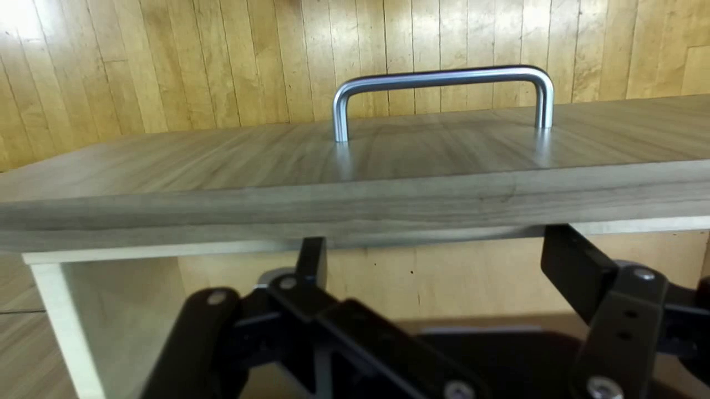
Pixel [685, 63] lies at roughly 84.9 cm from the camera.
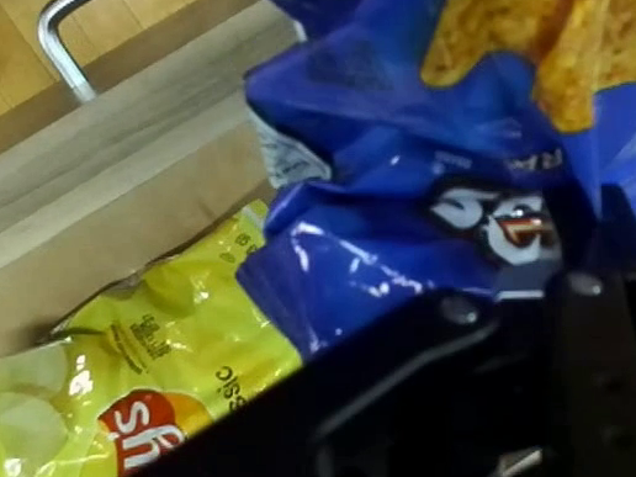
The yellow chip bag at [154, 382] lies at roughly 37.7 cm from the camera.
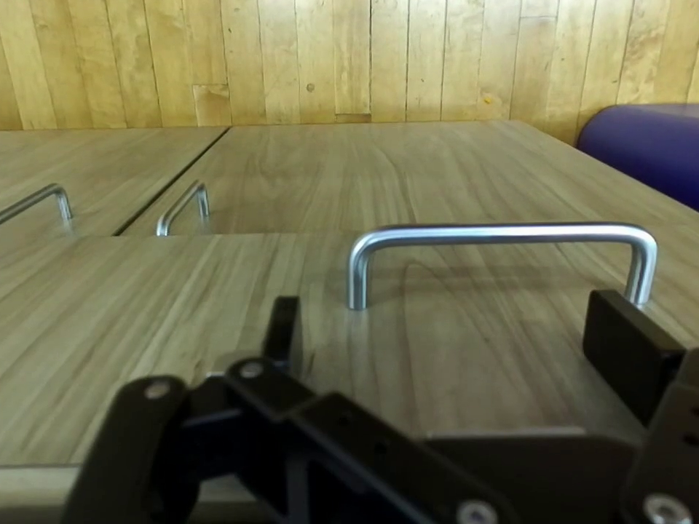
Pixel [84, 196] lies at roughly 46.0 cm from the camera.
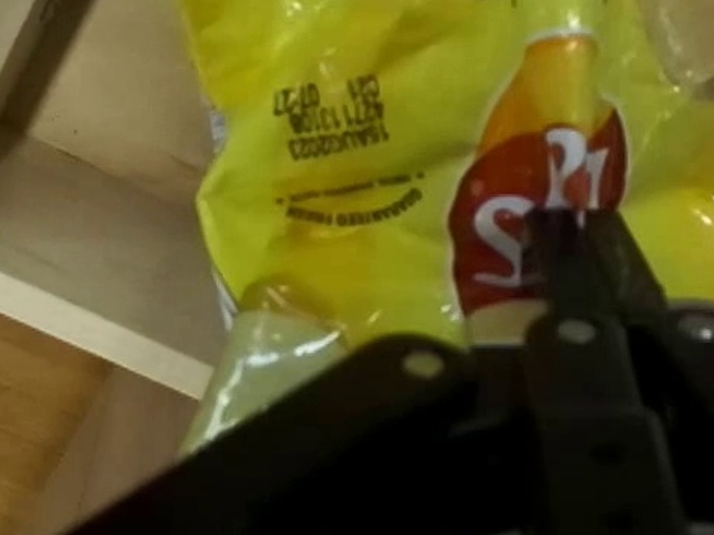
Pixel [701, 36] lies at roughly 16.3 cm from the camera.
